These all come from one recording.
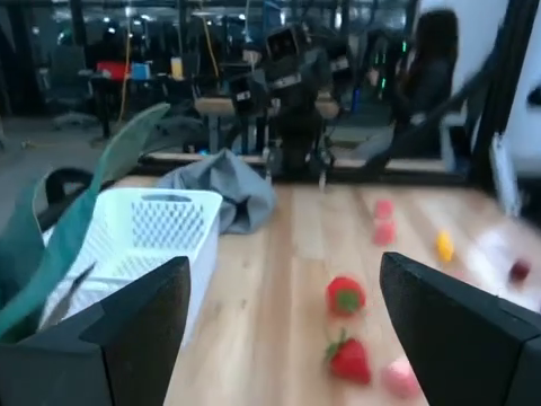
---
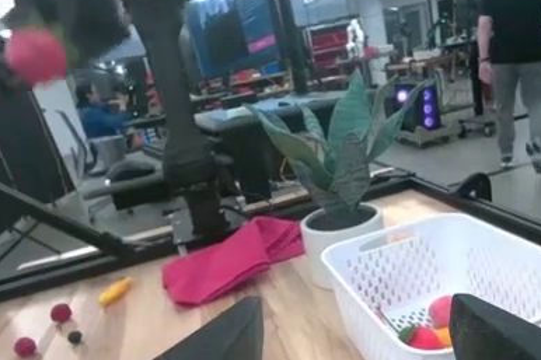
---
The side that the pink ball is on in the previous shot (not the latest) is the right.
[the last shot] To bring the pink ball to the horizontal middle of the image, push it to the right.
